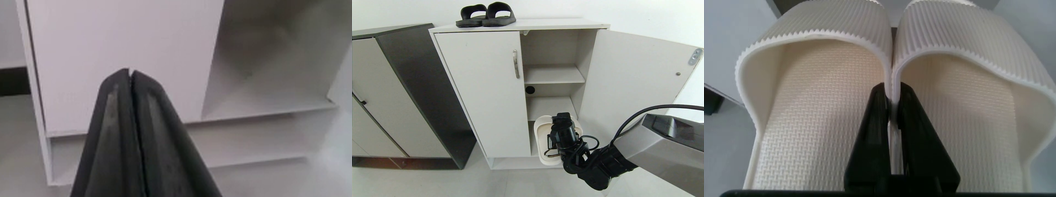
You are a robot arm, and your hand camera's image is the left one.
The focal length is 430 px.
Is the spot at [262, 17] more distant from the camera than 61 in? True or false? False.
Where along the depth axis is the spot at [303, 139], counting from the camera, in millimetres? 620 mm, roughly.
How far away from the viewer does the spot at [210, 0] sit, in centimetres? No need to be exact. Depth: 40 cm.
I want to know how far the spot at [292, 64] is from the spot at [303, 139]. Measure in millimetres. Best guess: 107 mm.
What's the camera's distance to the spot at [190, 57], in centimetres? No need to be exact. I'd estimate 44 cm.
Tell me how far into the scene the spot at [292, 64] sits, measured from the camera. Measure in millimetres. Close to 592 mm.
